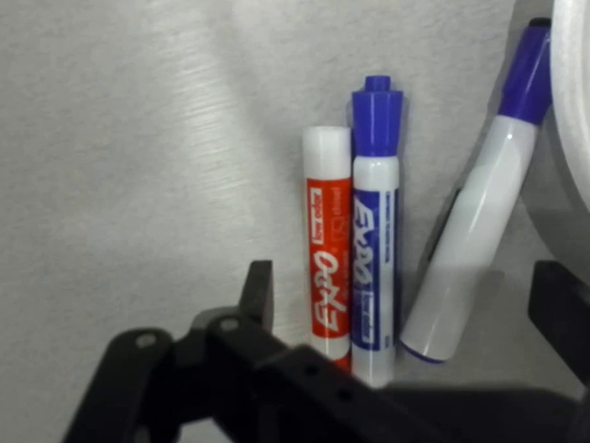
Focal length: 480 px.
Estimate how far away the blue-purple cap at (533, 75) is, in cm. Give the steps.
Actual size ≈ 3.3 cm
Edges: (520, 119), (550, 19)
Size in pixels = √((550 − 520)² + (119 − 19)²) = 104 px
Distance = focal length × actual size ÷ size in pixels = 480 × 3.3 ÷ 104 = 15.2 cm
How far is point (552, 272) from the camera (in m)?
0.15
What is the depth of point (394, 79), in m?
0.18
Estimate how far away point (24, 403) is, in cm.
24.0
